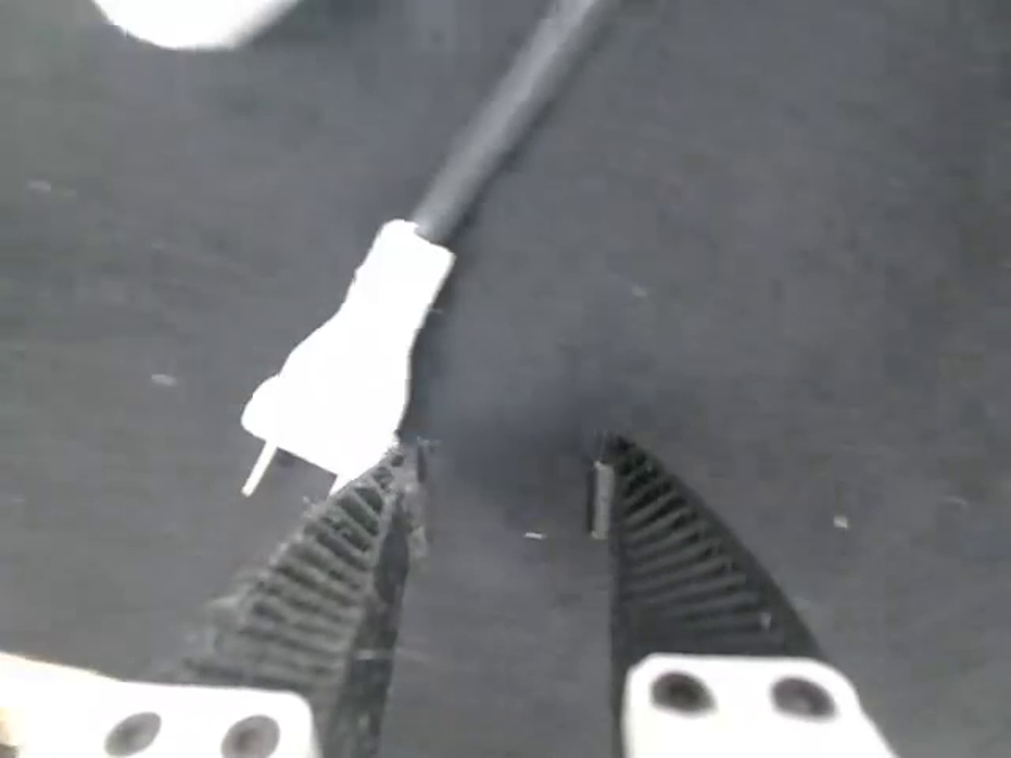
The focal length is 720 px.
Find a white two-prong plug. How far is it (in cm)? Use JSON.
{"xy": [332, 409], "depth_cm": 12.1}
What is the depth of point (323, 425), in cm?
12.2
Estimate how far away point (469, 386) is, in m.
0.124
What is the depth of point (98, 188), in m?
0.109
